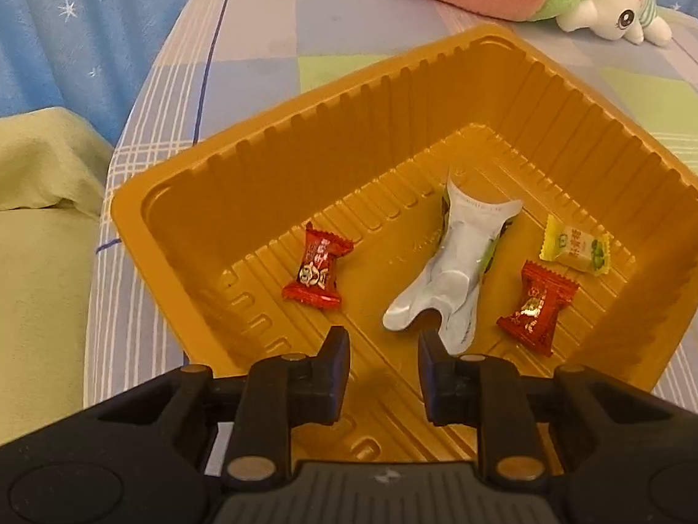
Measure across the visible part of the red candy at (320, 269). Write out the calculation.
Real span ≈ 3.8 cm
Edges: (308, 305), (334, 234)
Span in pixels = √((334 - 308)² + (305 - 234)²) = 76 px
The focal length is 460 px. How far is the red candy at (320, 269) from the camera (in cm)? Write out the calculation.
Depth = focal length × real span / span in pixels = 460 × 3.8 / 76 = 23.0 cm
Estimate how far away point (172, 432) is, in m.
0.066
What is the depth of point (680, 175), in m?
0.238
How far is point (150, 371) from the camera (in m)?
0.198
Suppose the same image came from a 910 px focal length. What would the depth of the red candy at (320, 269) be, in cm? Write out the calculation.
Depth = focal length × real span / span in pixels = 910 × 3.8 / 76 = 45.5 cm
